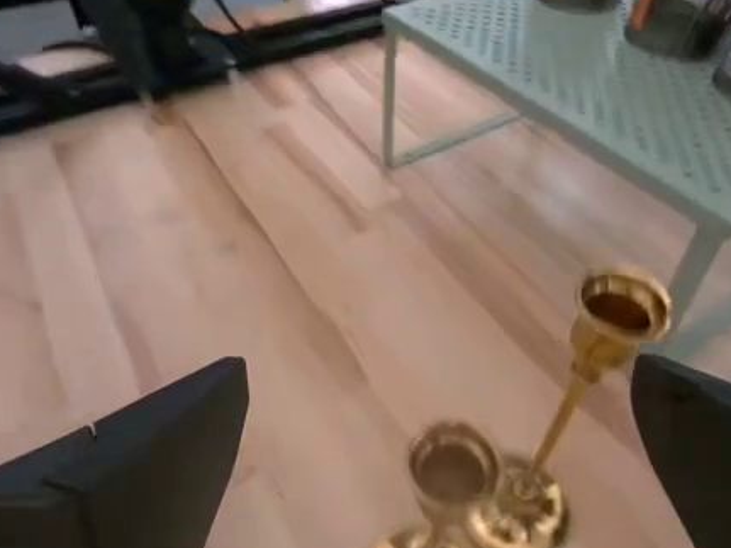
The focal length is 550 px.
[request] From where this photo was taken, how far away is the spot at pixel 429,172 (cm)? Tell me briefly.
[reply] About 55.2 centimeters from the camera.
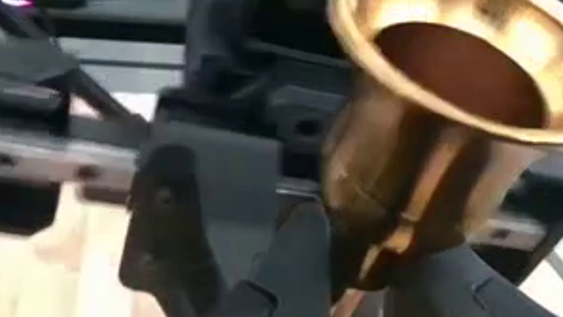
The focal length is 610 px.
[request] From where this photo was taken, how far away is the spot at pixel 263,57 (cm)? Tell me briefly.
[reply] About 16.1 centimeters from the camera.
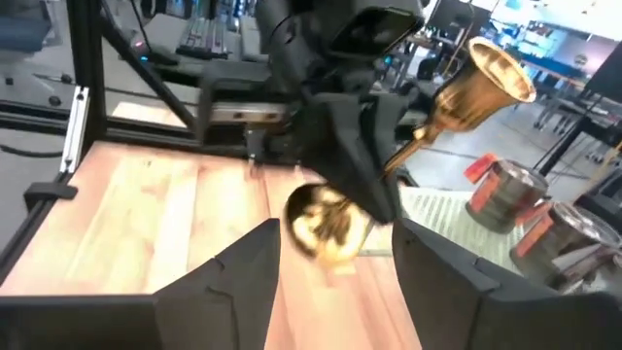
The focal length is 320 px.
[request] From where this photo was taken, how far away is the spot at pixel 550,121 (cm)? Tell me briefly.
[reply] About 414.9 centimeters from the camera.
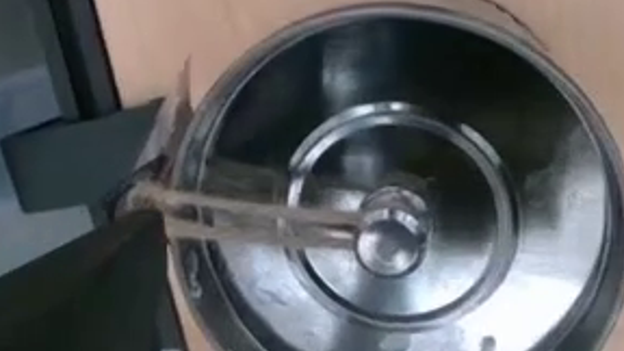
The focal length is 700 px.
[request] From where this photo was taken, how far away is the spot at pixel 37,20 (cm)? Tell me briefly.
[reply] About 21.2 centimeters from the camera.
